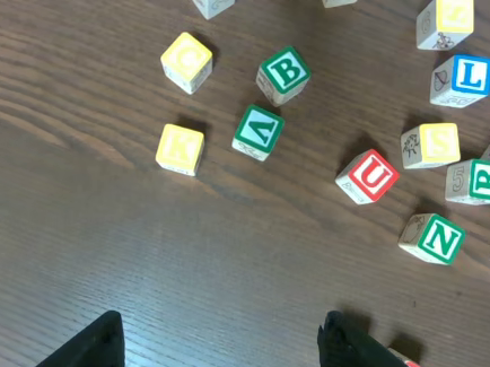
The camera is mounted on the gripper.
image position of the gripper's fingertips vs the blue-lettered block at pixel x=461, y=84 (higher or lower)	Lower
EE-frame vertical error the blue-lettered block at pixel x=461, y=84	0.031 metres up
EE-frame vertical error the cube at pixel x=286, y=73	0.038 metres up
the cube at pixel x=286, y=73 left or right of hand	Right
